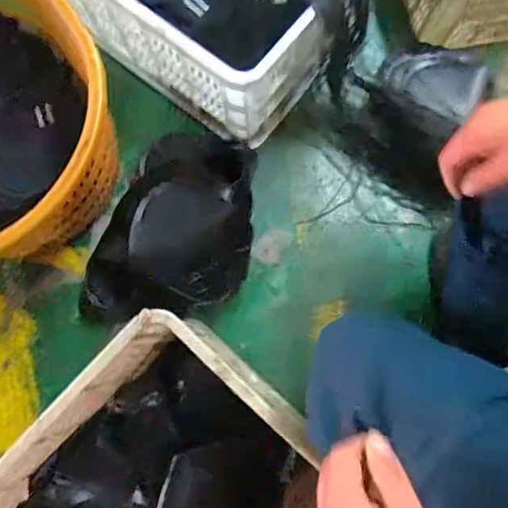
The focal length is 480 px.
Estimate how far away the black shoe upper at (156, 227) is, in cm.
87.4
